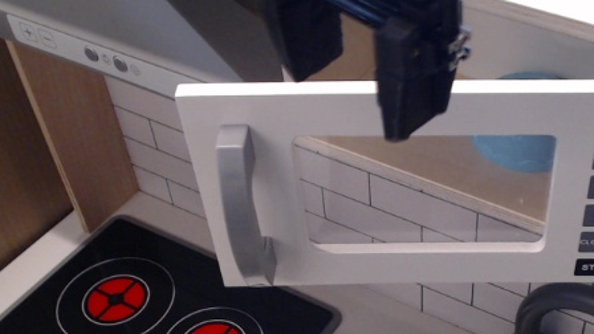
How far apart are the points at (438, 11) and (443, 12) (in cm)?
0.2
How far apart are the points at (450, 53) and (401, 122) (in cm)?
3.6
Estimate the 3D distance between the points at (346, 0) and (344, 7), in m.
0.004
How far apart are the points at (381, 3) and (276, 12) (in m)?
0.049
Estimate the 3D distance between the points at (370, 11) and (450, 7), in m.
0.036
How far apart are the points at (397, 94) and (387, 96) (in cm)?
0.6
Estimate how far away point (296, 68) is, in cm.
31.6
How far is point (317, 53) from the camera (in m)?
0.320
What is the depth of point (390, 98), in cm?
27.3
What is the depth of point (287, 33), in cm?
30.2
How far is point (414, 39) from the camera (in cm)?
25.1
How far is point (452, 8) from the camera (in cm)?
24.3
